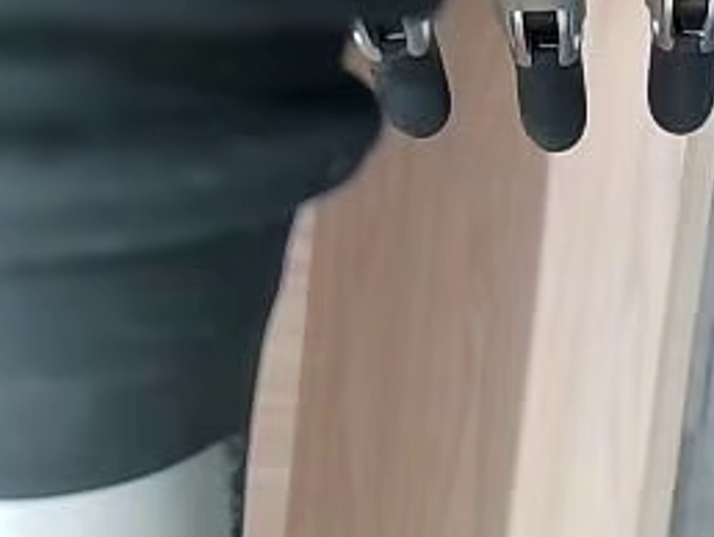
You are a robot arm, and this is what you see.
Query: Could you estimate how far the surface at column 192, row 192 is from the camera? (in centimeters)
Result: Approximately 4.8 cm.
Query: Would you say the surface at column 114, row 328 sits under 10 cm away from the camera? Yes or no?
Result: Yes.
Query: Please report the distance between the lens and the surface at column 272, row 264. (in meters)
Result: Approximately 0.057 m.
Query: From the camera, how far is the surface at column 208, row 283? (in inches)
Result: Approximately 2.0 in.
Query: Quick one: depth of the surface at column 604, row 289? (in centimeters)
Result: Approximately 59.8 cm.
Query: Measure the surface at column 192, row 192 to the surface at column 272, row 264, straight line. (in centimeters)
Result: Approximately 1.0 cm.
